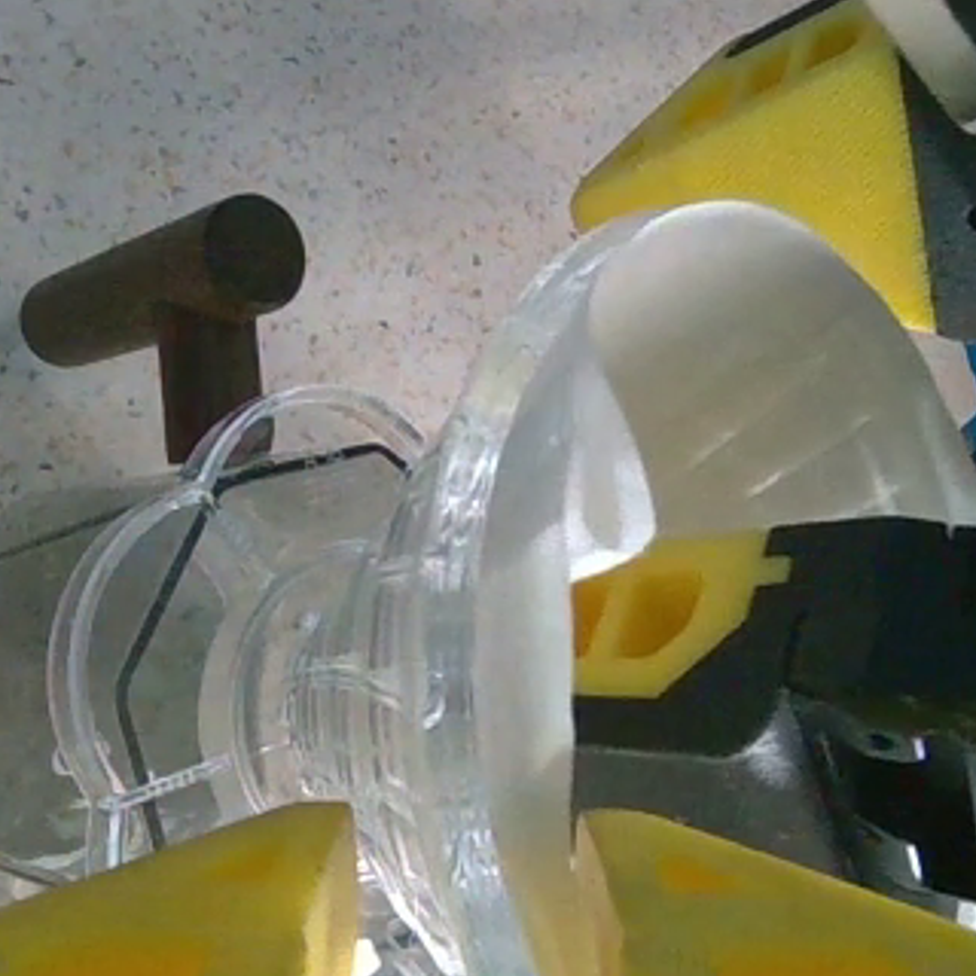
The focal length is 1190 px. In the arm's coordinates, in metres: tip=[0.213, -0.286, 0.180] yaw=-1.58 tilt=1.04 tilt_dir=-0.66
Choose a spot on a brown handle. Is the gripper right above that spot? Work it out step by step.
Brown handle: pixel (187, 285)
Where the gripper would land: (462, 870)
Offset right in the picture ≈ 0.022 m (measured parallel to the ground, though from here the point appears left of the landing spot)
Offset up in the picture ≈ 0.082 m
Picture right, in the arm's axes = (cos(yaw), sin(yaw)) = (cos(-1.58), sin(-1.58)) = (-0.009, -1.000)
Picture up, in the arm's axes = (-sin(yaw), cos(yaw)) = (1.000, -0.009)
Move = offset right × picture right + offset up × picture up = 0.022 × (-0.009, -1.000) + 0.082 × (1.000, -0.009) = (0.082, -0.023) m
Target = tip + move = (0.213, -0.286) + (0.082, -0.023) = (0.295, -0.309) m
Length of the move = √(0.082² + (-0.023)²) = 0.085 m
Lined up (within 0.02 m)? 0.085 ≥ 0.02, so no
